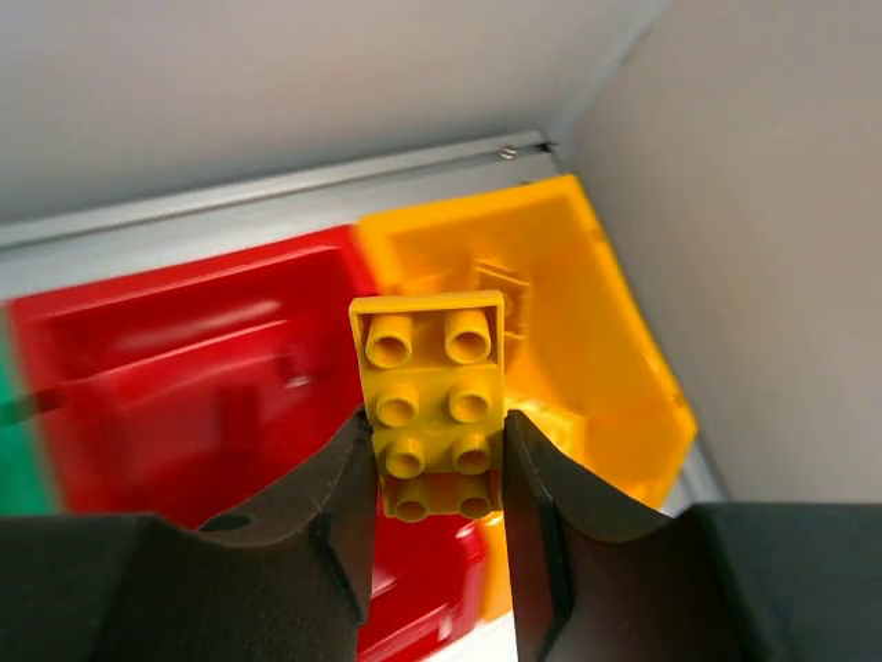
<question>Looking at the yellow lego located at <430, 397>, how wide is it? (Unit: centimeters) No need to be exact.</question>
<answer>About 3cm, judging by the image.</answer>
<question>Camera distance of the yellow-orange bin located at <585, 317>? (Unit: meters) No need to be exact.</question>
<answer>Its depth is about 0.27m.</answer>
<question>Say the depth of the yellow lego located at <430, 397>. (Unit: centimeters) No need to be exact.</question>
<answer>Around 12cm.</answer>
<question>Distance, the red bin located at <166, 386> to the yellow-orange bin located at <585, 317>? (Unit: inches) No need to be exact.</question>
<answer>Estimated: 8in.</answer>
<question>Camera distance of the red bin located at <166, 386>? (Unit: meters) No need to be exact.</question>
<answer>0.23m.</answer>
